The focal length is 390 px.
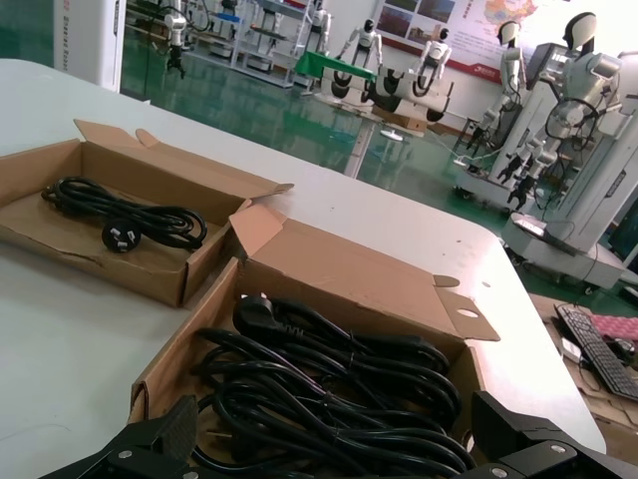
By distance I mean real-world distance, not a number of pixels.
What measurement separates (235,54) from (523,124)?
347.8cm

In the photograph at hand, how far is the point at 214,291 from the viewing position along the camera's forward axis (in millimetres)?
324

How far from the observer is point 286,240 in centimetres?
48.5

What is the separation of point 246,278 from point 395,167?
11.525ft

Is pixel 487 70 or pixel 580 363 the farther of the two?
pixel 487 70

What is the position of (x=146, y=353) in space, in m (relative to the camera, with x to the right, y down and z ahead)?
(-0.143, 0.092, 0.319)

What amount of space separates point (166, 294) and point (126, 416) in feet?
0.382

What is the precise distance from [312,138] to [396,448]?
12.066 ft

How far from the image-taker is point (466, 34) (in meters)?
4.794

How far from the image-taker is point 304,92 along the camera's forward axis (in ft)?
15.878

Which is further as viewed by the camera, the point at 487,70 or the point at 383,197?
the point at 487,70

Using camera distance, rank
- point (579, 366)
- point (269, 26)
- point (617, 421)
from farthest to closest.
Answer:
1. point (269, 26)
2. point (579, 366)
3. point (617, 421)

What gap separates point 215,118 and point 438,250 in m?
3.220

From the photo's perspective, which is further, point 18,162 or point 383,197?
point 383,197

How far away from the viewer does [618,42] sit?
3552 millimetres

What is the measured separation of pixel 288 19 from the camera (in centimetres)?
481.6

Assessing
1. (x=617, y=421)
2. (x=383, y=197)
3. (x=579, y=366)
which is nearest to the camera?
(x=383, y=197)

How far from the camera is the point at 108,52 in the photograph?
192.9 cm

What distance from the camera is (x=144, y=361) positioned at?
0.311 metres

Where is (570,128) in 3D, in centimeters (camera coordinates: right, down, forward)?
(164.7, -74.4, 254.4)

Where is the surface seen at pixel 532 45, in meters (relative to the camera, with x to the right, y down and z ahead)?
(2.504, -2.310, 4.554)

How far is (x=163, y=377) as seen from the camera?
25.9 cm

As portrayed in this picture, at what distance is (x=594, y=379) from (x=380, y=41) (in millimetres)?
4485
